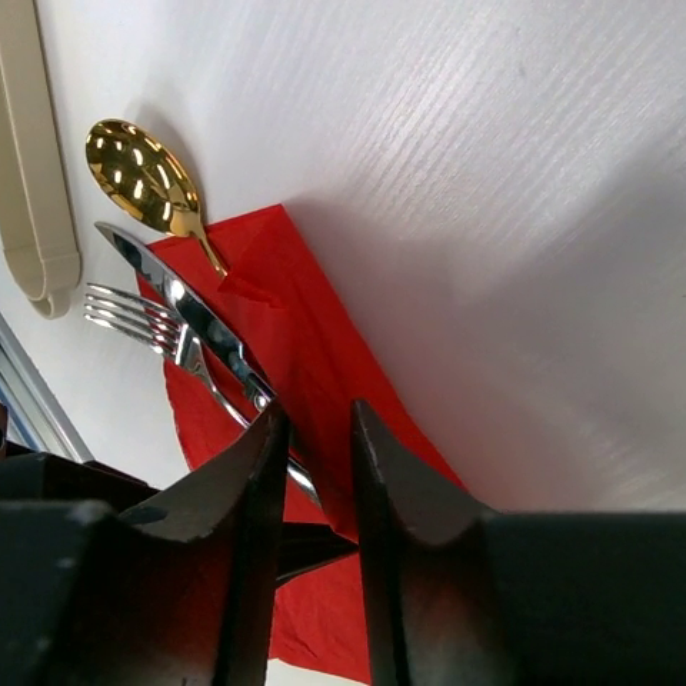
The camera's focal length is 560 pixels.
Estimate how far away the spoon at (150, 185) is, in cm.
21.9
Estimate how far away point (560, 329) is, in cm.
14.6
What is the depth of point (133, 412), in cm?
31.3
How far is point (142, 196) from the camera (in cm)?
22.1
